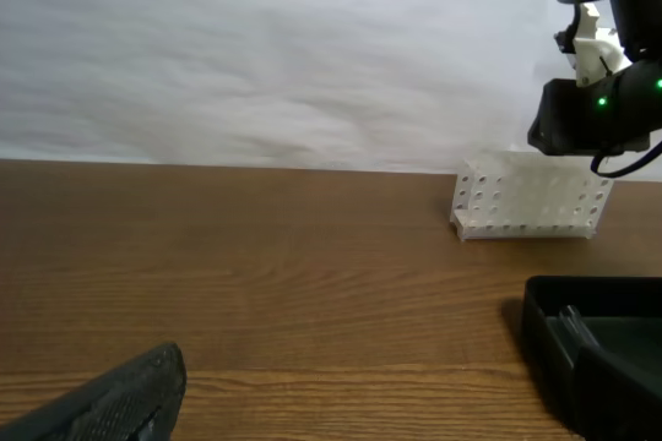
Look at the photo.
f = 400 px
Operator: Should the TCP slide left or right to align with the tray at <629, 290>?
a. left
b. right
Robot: b
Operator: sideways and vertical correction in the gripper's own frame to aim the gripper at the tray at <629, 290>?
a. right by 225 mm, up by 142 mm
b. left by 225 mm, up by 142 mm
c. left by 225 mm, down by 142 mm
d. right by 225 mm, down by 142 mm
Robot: d
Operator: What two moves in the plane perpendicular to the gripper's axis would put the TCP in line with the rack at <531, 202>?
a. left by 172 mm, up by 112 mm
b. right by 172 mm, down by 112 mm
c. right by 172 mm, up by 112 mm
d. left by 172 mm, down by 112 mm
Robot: b
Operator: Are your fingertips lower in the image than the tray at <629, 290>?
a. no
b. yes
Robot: b
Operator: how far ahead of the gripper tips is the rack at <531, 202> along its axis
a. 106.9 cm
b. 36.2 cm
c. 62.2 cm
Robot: b
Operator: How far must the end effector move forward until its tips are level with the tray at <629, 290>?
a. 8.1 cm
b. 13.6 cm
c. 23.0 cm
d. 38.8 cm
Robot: c
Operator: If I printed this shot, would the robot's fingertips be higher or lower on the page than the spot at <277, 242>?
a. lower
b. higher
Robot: a
